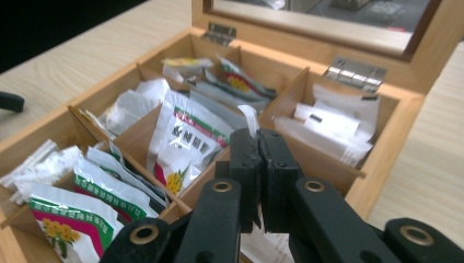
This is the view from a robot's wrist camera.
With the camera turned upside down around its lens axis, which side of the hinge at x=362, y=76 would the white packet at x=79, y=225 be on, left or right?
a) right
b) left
a
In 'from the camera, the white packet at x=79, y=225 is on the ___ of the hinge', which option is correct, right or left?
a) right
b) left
b
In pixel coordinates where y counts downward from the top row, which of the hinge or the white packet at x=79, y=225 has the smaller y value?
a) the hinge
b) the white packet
a
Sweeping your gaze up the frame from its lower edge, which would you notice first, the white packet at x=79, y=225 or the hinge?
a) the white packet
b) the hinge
a
